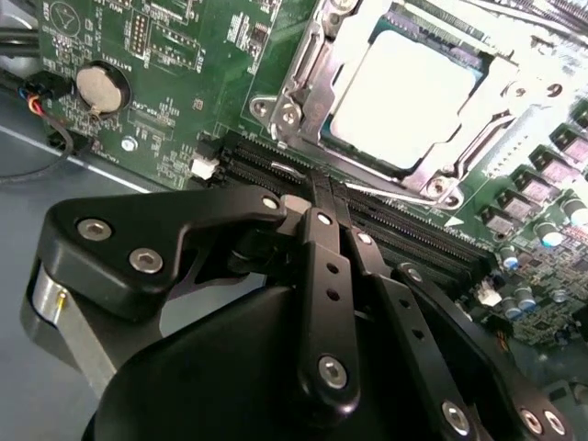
- estimated depth of the spot at [55, 369]: 116 millimetres.
- estimated depth of the spot at [201, 235]: 91 millimetres.
- estimated depth of the spot at [127, 221]: 77 millimetres.
- estimated depth of the spot at [420, 249]: 181 millimetres.
- estimated depth of the spot at [555, 324]: 201 millimetres.
